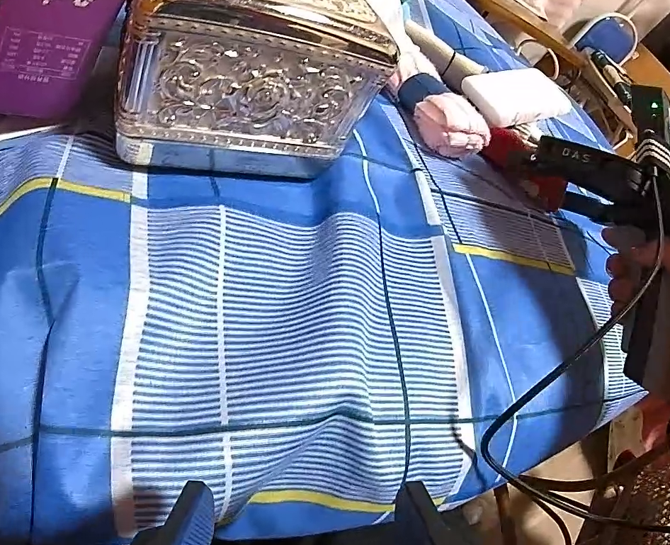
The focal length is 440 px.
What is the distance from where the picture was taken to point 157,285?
16.0 cm

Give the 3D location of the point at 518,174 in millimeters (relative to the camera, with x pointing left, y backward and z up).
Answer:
(-163, -363, 94)

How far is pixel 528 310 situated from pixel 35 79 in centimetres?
32.3

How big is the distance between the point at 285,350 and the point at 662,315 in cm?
23.9

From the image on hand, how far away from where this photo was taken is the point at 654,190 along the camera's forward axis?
0.223 metres

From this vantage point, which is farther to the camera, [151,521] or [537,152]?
[537,152]

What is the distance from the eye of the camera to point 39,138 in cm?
18.2

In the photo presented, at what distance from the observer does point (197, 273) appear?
0.177 m

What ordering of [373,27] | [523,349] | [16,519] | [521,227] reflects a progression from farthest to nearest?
[521,227] → [523,349] → [373,27] → [16,519]

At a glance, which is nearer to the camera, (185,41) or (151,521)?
(151,521)

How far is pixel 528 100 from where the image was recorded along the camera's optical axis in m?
0.352

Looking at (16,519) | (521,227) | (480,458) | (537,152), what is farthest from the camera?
(521,227)

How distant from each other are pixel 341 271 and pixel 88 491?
5.69 inches

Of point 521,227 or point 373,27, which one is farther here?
point 521,227

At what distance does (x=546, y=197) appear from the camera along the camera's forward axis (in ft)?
1.189

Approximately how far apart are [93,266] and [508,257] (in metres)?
0.262

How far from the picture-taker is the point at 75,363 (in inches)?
5.21

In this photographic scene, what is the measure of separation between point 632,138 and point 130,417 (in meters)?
2.371

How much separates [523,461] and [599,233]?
297 millimetres

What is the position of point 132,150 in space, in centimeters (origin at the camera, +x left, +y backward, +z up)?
(9.5, -19.1, 6.4)

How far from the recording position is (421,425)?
0.196 meters

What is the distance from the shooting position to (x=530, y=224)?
1.119 feet

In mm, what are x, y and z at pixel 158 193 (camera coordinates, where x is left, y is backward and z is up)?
(84, -198, 41)
